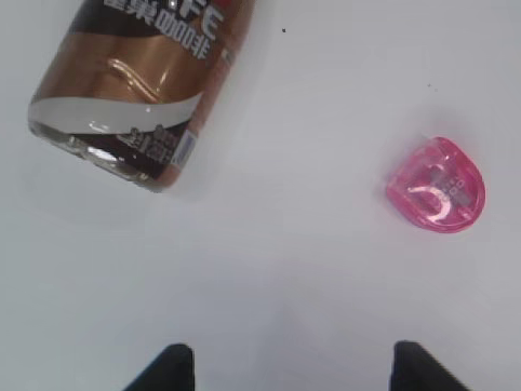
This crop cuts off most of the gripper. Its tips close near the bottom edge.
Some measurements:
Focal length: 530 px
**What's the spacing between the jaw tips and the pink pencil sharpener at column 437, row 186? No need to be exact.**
6 inches

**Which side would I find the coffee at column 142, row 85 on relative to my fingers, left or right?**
left

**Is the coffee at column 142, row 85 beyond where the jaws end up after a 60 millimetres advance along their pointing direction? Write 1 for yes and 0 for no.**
1

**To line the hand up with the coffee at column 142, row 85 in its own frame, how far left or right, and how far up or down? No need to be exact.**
left by 2 inches, then up by 2 inches

